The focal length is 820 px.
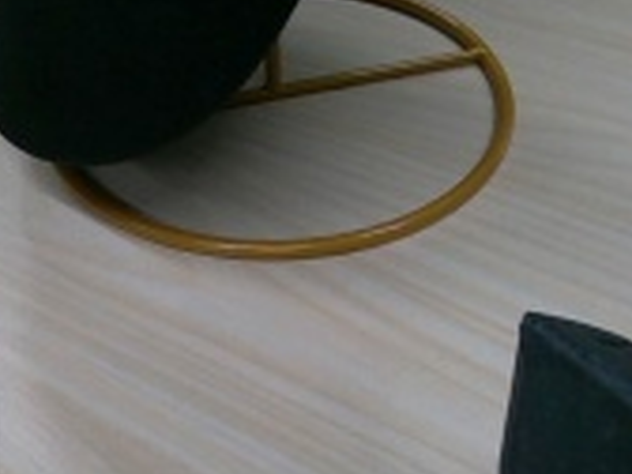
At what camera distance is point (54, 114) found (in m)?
0.205

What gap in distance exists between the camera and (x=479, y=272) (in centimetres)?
23.7

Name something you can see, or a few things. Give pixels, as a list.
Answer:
- gold wire ring stand (426,208)

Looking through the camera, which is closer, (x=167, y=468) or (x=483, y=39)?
(x=167, y=468)

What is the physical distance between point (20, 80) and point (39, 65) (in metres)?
0.011

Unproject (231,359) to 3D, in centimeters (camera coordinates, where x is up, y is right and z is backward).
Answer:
(-3.2, -2.2, -21.0)

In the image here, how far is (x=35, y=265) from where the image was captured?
9.07 inches

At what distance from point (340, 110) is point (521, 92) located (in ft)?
0.202

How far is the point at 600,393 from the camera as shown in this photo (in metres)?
0.089

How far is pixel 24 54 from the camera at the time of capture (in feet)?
0.678

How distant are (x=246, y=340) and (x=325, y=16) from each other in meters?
0.165

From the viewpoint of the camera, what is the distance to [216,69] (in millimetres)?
176

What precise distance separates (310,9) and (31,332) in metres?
0.185

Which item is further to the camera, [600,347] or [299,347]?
[299,347]

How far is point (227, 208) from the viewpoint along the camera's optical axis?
25.1cm

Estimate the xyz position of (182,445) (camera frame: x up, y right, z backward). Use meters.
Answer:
(-0.050, -0.032, -0.190)

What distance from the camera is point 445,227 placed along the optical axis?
0.819 feet

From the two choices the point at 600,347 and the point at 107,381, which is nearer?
the point at 600,347
